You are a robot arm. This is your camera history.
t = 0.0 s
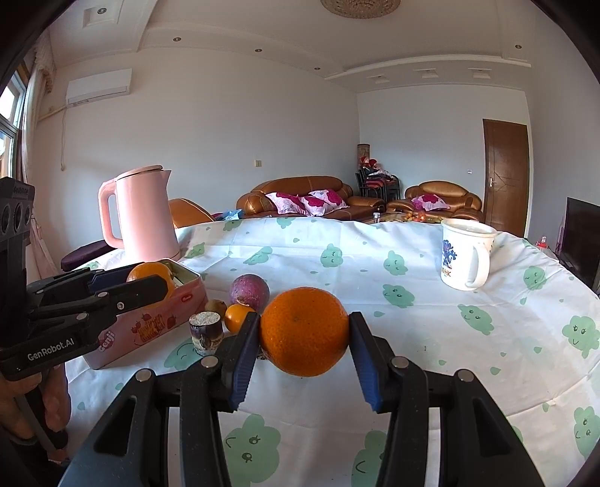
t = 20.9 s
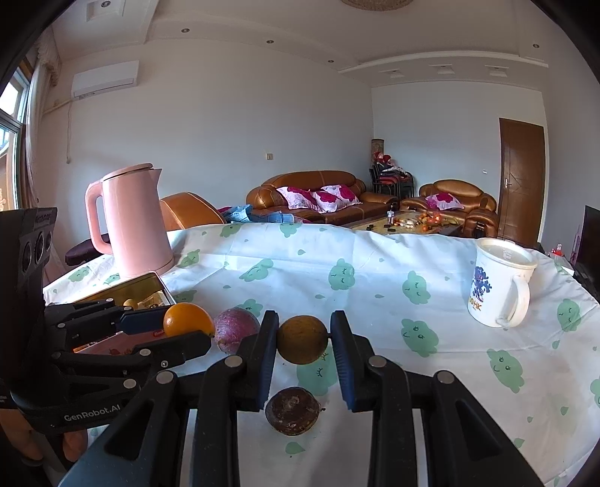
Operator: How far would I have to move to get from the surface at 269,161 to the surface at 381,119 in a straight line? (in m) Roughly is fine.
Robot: 2.71
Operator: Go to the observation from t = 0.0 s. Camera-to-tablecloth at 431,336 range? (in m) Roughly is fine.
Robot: 0.21
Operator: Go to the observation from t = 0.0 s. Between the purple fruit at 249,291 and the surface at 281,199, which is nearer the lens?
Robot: purple fruit at 249,291
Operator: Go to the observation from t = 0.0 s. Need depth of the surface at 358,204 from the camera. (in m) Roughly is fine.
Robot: 3.45
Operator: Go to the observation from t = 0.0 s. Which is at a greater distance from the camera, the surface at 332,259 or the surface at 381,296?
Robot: surface at 332,259
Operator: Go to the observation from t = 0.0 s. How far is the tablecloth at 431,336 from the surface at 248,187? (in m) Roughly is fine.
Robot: 2.99
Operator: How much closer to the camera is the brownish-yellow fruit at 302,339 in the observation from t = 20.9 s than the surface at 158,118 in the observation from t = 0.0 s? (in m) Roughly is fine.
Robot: 1.74
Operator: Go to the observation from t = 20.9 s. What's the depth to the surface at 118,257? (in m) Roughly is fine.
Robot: 0.37
